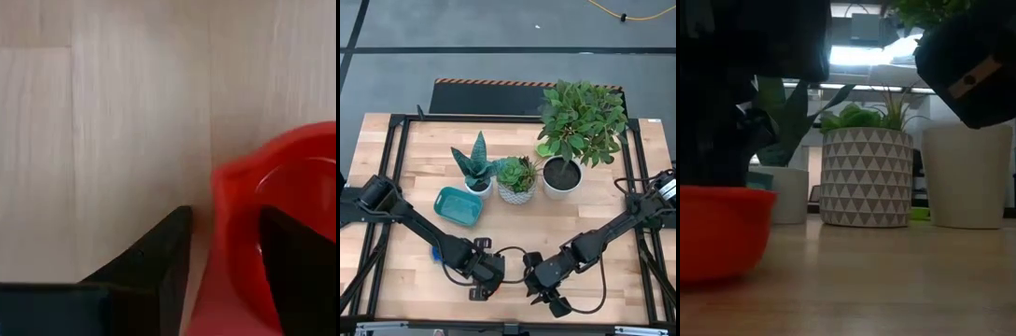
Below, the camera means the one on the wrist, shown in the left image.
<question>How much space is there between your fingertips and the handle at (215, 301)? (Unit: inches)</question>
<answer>About 1.1 inches.</answer>
